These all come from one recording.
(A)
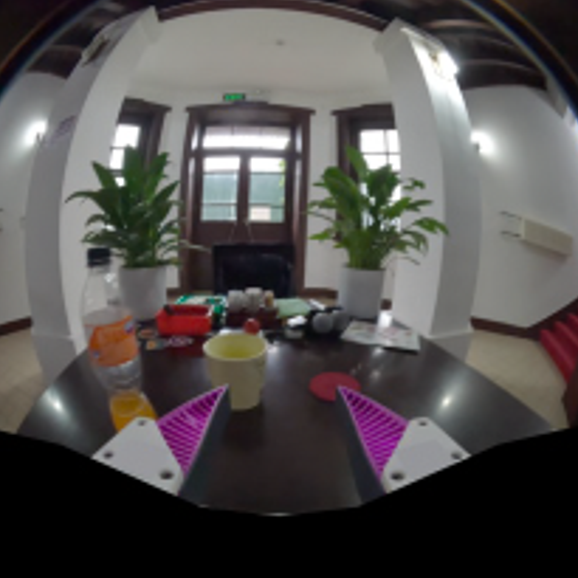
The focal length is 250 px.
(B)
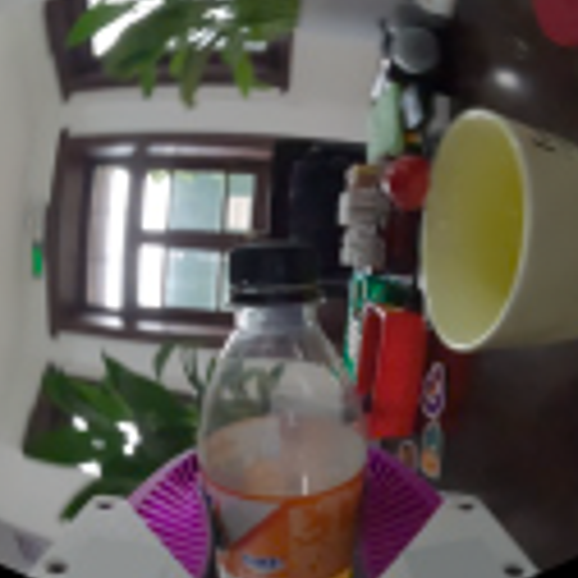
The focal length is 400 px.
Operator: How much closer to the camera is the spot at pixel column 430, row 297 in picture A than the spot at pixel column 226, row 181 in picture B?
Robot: 94.6 inches
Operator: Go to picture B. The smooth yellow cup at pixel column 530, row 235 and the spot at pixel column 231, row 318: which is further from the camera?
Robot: The spot at pixel column 231, row 318
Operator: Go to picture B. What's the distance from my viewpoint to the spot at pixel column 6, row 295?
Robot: About 122.0 inches
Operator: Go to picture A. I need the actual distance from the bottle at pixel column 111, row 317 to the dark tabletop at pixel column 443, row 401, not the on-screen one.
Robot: About 19.4 inches
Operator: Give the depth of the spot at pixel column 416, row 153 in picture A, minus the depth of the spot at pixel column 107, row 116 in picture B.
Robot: -77.2 inches
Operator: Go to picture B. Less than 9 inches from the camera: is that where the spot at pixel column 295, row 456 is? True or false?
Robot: True
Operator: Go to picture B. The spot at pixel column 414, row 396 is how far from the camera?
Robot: About 15.8 inches
